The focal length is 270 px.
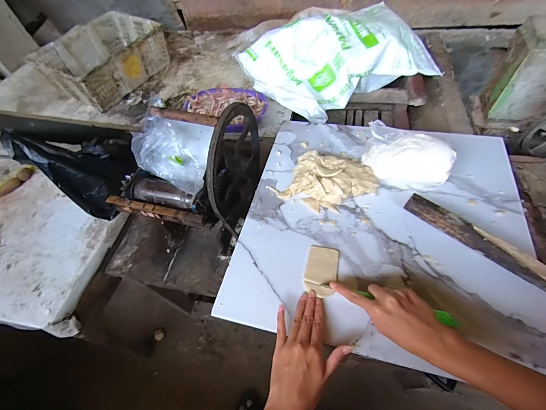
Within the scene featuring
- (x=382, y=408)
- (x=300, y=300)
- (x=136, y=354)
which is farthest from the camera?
(x=136, y=354)

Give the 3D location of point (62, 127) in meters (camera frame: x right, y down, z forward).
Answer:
(-1.099, -0.400, 1.436)

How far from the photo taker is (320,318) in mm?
401

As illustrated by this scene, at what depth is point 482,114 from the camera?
87.8cm

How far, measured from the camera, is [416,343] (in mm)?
335

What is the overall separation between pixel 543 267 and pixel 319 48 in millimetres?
919

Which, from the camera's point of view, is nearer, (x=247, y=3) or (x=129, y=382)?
(x=129, y=382)

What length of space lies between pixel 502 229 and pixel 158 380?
1.326m

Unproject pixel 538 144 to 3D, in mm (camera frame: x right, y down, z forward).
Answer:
(802, -181, 815)

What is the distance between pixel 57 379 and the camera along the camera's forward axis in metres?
1.037

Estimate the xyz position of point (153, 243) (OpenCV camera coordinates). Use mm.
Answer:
(-350, 114, 796)

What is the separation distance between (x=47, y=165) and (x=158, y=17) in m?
1.218

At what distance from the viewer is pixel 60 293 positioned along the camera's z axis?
29.23 inches

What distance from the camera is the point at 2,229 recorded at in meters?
0.880

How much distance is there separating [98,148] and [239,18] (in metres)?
1.118

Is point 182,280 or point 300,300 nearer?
point 300,300

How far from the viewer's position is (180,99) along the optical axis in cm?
116.0

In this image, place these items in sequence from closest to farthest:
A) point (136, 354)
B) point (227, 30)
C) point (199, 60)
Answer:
1. point (136, 354)
2. point (199, 60)
3. point (227, 30)

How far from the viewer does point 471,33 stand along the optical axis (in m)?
1.341

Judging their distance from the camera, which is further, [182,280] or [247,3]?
[247,3]

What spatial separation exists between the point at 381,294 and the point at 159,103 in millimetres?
1064

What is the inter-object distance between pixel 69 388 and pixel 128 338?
9.62 inches

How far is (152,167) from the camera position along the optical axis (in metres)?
0.594
